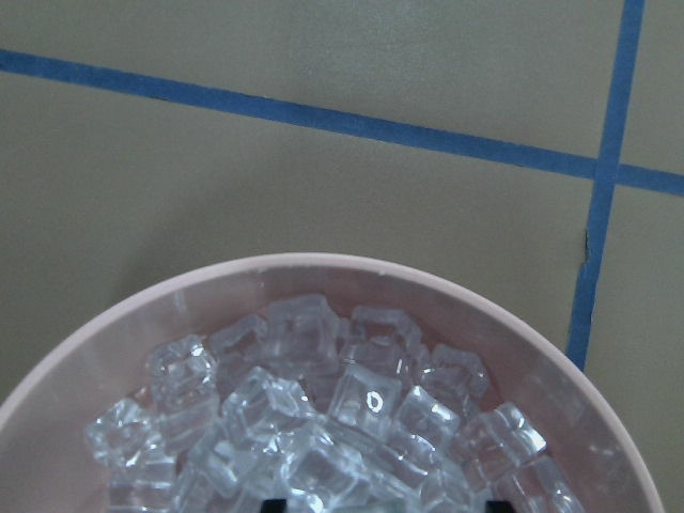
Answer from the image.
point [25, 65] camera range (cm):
22.9
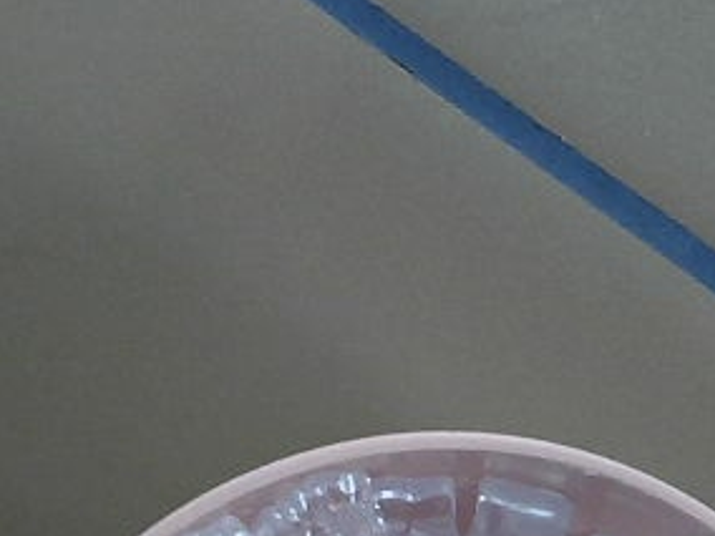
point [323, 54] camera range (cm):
32.9
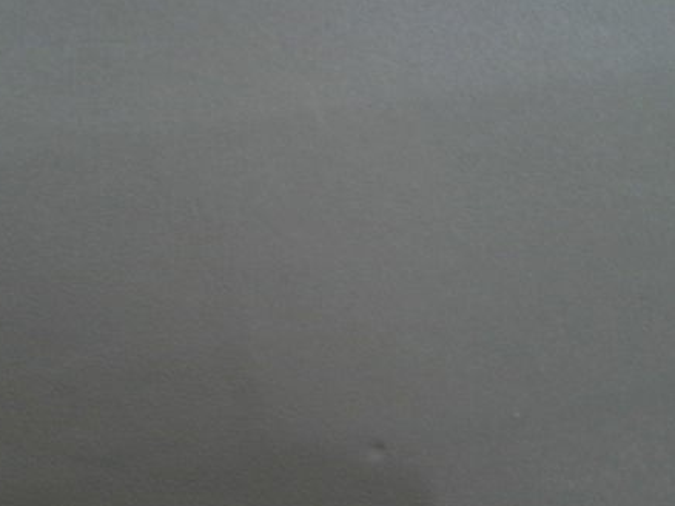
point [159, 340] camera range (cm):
15.8
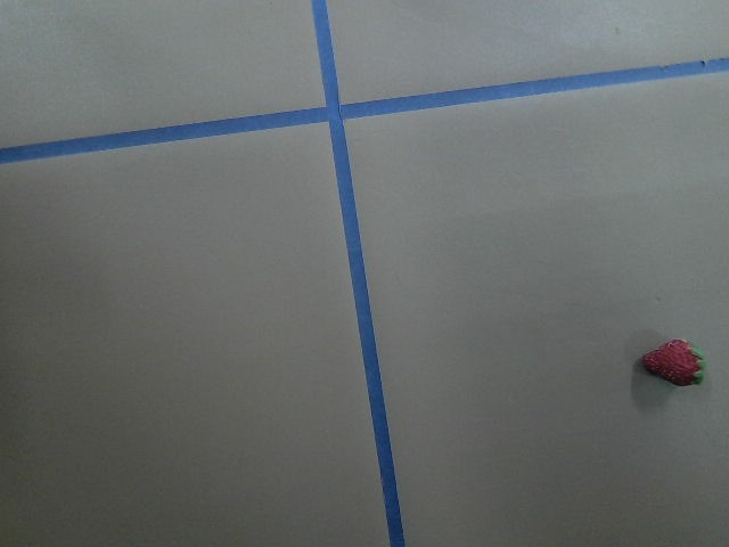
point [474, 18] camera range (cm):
36.5
